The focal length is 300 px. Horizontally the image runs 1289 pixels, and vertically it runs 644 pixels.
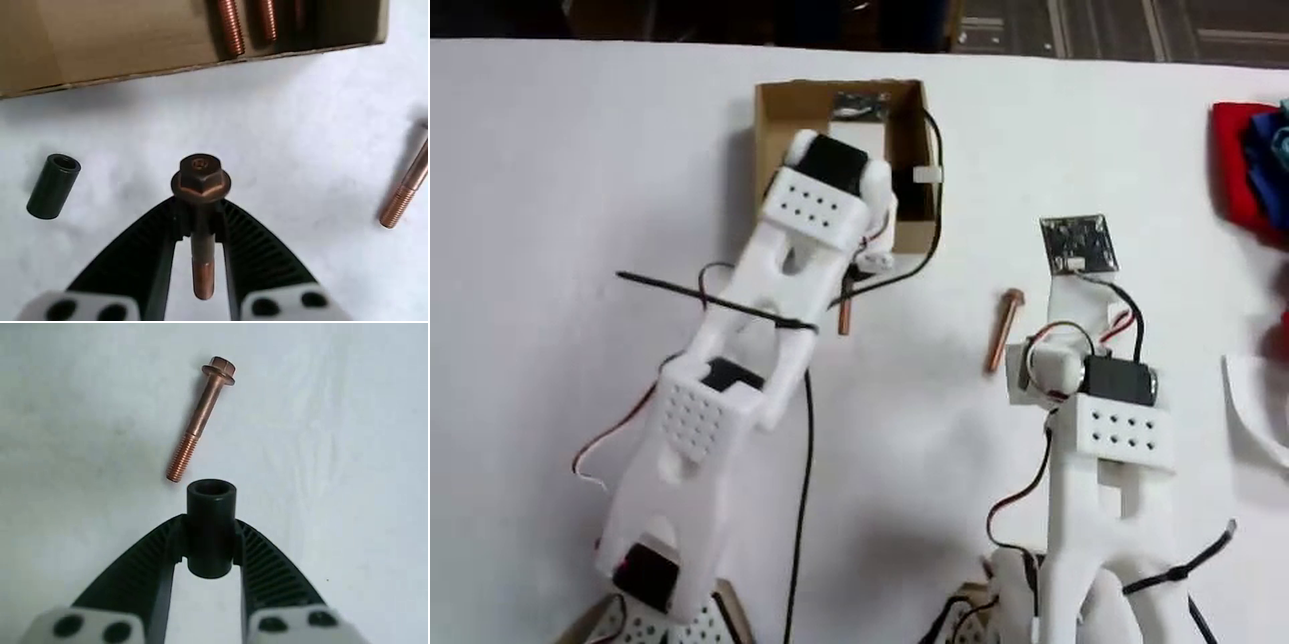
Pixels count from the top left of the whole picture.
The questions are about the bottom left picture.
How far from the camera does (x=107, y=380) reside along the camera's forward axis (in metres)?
0.180

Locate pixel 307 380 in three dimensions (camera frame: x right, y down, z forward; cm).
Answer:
(5.4, -6.4, 18.7)

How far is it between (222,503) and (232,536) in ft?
0.060

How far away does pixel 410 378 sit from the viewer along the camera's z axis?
0.625 feet

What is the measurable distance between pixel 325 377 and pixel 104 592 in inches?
6.75

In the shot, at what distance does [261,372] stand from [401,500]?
4.67 inches

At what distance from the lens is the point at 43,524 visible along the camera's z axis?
17.8 cm

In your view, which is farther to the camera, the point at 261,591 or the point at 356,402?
the point at 356,402

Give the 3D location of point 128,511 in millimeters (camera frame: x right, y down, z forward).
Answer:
(-55, 17, 182)

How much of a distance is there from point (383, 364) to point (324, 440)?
0.199 ft

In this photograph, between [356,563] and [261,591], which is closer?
[261,591]

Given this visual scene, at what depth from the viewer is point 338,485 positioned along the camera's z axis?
7.43 inches

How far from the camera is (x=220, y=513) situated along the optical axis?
0.117 meters

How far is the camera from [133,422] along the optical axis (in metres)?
0.181

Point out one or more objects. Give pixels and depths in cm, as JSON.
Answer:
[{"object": "loose bolt", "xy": [201, 424], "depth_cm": 17.7}, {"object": "sleeve", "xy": [211, 514], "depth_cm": 11.6}]

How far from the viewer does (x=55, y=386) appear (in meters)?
0.178

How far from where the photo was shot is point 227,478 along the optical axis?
0.607ft

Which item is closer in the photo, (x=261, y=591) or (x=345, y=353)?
(x=261, y=591)
